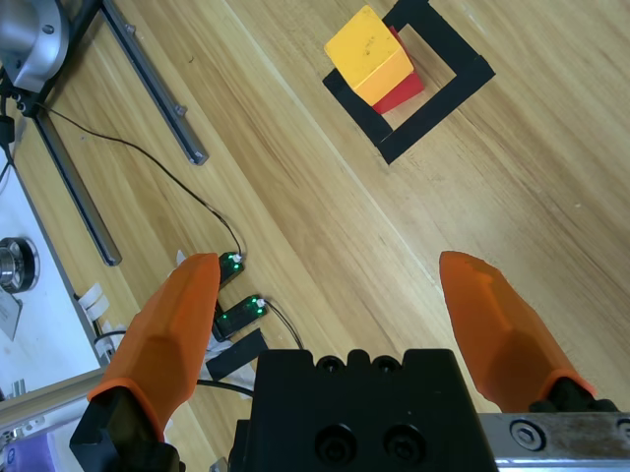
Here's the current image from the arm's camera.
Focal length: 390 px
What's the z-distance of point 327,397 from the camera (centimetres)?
7.2 cm
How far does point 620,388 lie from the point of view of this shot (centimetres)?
25.7 cm
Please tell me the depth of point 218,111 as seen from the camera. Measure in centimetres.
40.6 cm
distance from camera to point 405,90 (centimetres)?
29.2 cm
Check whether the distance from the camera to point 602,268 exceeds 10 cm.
yes
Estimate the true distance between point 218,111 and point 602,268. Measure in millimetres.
367 mm
